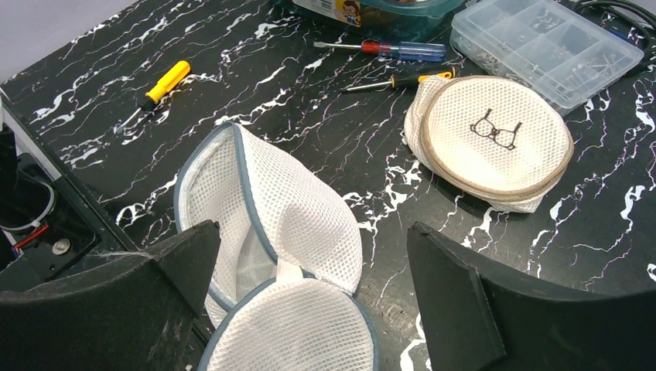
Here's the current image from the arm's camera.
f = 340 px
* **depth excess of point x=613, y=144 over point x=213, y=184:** 0.089 metres
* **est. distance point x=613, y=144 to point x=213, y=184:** 0.463 metres
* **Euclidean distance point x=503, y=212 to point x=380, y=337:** 0.193 metres
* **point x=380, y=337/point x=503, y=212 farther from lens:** point x=503, y=212
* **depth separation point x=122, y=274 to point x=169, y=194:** 0.331 metres
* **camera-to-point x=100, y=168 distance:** 0.442 metres
